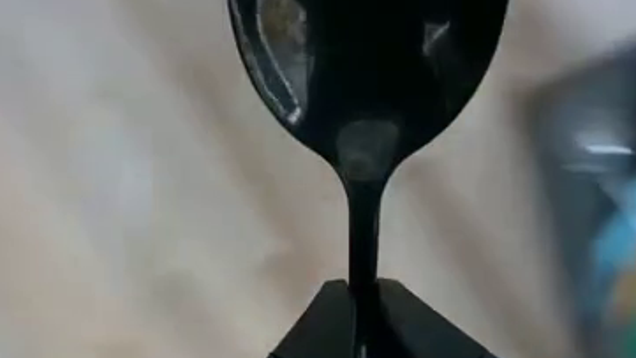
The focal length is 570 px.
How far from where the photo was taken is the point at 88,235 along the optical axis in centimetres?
27.0

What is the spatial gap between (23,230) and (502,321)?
0.798ft

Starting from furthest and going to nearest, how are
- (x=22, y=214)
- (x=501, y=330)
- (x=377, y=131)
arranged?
(x=501, y=330) > (x=22, y=214) > (x=377, y=131)

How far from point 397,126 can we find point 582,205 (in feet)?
0.790

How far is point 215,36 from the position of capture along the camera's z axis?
27.9cm

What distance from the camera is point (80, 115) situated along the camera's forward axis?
27.0 centimetres

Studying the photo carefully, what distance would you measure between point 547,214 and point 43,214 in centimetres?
25.2

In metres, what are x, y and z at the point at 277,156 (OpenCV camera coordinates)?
(-0.020, -0.011, 0.283)

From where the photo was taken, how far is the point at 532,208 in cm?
30.2

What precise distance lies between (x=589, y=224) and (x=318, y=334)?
10.57 inches

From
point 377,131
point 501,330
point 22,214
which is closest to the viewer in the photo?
point 377,131

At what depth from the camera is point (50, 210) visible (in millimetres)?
267

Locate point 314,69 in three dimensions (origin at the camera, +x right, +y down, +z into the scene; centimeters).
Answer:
(-0.1, -1.9, 10.1)

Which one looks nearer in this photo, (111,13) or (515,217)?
(111,13)

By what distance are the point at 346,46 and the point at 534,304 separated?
247mm

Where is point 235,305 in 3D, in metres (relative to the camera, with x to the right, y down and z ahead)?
(-0.041, 0.063, 0.280)

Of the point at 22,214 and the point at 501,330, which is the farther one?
the point at 501,330

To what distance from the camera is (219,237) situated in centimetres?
27.9

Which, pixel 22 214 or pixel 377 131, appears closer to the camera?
pixel 377 131

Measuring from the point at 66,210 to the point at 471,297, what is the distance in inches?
8.11

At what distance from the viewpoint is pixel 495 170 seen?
0.982 feet

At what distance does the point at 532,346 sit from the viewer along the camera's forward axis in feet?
0.992

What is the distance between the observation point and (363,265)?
0.335ft
